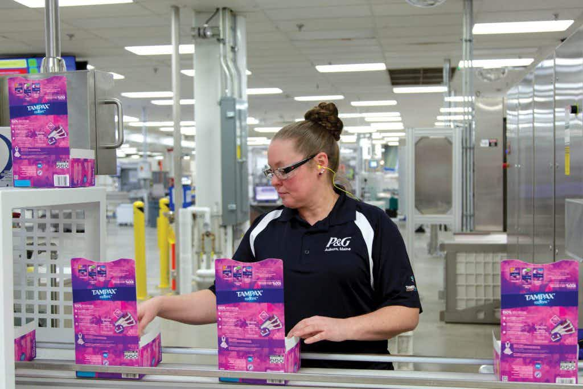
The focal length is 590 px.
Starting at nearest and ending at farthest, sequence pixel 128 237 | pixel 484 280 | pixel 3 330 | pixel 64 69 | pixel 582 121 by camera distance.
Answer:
pixel 3 330 → pixel 64 69 → pixel 582 121 → pixel 484 280 → pixel 128 237

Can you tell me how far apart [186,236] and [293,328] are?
5.22 m

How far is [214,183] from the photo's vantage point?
22.8 ft

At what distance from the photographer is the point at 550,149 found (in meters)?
4.18

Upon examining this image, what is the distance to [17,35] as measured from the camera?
771 centimetres

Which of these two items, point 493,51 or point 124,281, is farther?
point 493,51

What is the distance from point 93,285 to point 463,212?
20.1ft

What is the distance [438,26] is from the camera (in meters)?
7.41

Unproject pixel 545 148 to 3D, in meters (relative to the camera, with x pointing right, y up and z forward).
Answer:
(1.85, 0.33, 4.34)

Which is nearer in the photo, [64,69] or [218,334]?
[218,334]

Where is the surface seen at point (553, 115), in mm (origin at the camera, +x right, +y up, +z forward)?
(1780, 533, 4035)

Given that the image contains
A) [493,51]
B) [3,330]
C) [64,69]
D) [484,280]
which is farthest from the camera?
[493,51]

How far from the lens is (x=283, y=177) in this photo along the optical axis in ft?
6.11

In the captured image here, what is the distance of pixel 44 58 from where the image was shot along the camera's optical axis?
1.71m

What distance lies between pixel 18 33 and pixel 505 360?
25.8 ft

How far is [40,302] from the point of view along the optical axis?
5.53ft

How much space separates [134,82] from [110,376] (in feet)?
34.4

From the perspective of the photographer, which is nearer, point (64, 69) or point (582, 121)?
point (64, 69)

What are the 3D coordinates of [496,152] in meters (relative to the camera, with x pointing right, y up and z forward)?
(2.43, 0.49, 7.03)

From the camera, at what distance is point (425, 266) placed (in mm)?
9891

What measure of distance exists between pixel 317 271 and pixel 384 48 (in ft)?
24.2

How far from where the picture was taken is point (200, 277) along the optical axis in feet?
21.5

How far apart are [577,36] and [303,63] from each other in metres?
6.53
